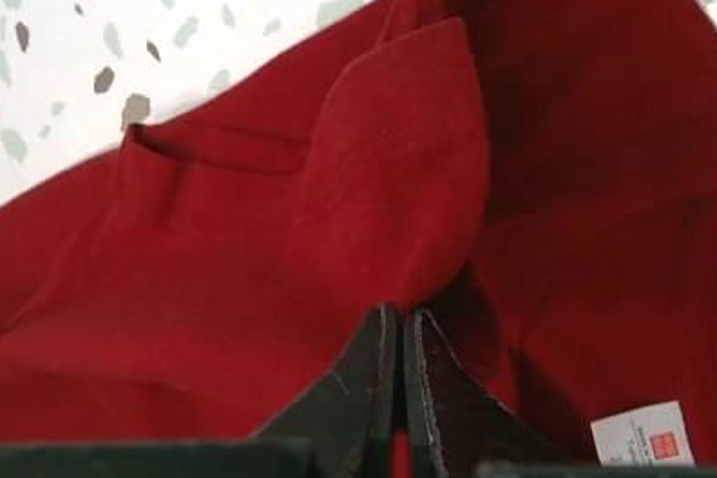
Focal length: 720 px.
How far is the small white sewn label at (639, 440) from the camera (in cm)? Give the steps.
True size ≈ 2.5 cm
Opposite edges: (597, 449), (684, 432)
Apparent size = √((684 - 597)² + (449 - 432)²) = 89 px
Depth = focal length · true size / apparent size = 720 · 2.5 / 89 = 20.2 cm
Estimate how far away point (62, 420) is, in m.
0.315
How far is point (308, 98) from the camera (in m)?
0.237
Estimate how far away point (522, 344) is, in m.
0.215
